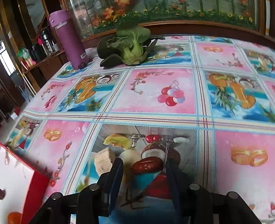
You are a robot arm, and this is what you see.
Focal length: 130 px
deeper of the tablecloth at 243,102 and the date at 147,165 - The tablecloth
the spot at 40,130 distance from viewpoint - 22 cm
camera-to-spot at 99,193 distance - 7 cm
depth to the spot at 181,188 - 7 cm
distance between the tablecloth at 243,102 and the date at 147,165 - 17 cm
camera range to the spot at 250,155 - 10 cm
